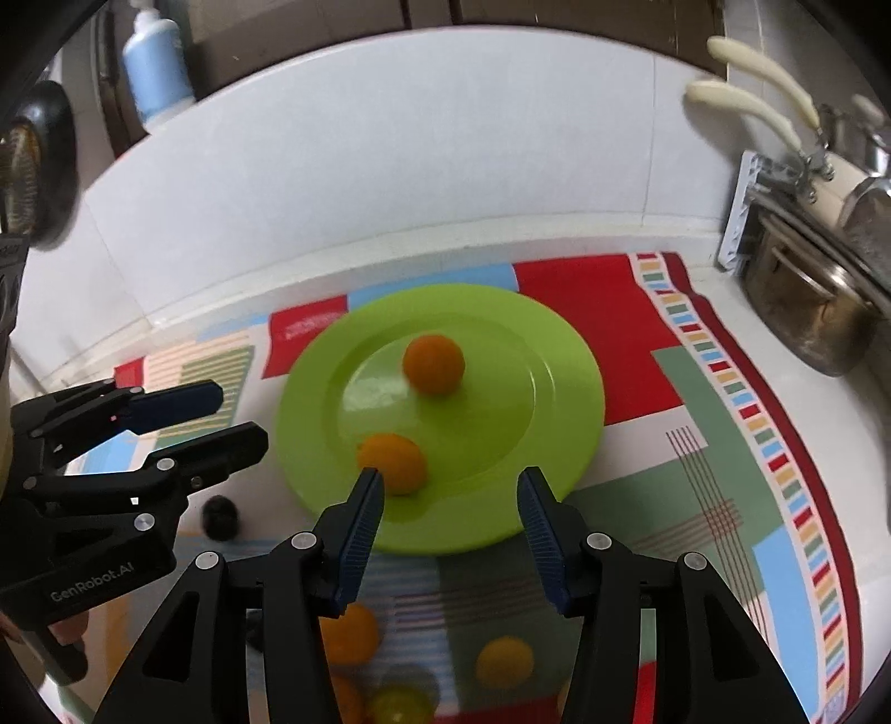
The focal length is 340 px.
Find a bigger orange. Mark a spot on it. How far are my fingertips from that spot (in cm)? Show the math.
Where the fingertips would meet: at (453, 477), depth ≈ 12.9 cm
Bigger orange: at (433, 365), depth ≈ 21.7 cm
Forward = object depth - fingertip depth = 21.7 - 12.9 = 8.8 cm
Right of the fingertips ≈ -1.2 cm
Down from the fingertips ≈ -4.7 cm
Straight-line distance = sqrt(forward^2 + right^2 + down^2) = sqrt(8.8^2 + (-1.2)^2 + (-4.7)^2) = 10.0 cm
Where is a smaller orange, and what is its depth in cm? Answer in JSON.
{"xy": [393, 463], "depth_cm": 17.0}
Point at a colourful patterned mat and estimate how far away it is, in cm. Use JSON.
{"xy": [724, 446], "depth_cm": 17.8}
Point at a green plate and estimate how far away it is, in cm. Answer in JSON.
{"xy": [502, 334], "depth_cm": 25.4}
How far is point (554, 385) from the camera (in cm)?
21.4
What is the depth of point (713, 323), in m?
0.255
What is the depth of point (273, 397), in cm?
25.3
